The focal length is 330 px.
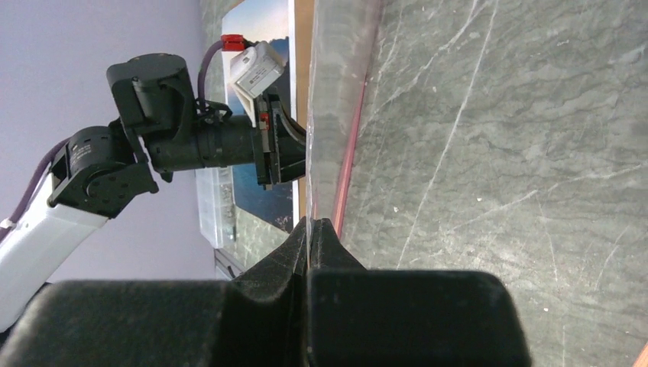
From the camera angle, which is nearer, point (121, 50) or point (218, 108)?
point (218, 108)

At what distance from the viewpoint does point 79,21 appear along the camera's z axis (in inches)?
26.66

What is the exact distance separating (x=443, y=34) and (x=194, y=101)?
24.6 centimetres

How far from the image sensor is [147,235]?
806mm

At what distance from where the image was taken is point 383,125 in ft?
1.195

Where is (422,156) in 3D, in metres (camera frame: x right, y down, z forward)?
(0.091, -0.025, 0.326)

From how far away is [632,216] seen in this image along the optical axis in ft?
0.672

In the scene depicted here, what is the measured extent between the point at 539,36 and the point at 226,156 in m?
0.297

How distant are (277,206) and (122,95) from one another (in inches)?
12.84

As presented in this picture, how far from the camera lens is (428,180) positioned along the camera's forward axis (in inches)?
12.80

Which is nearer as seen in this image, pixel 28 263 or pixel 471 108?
pixel 471 108

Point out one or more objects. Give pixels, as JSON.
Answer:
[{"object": "pane", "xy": [325, 115]}]

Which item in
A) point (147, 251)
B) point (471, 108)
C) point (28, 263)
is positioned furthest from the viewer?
point (147, 251)

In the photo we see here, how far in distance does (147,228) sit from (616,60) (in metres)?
0.884

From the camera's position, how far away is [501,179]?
0.268 meters

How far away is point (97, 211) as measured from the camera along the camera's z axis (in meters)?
0.326

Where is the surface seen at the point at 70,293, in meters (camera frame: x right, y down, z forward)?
(-0.026, 0.011, 0.032)

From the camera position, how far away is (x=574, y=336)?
0.238 m
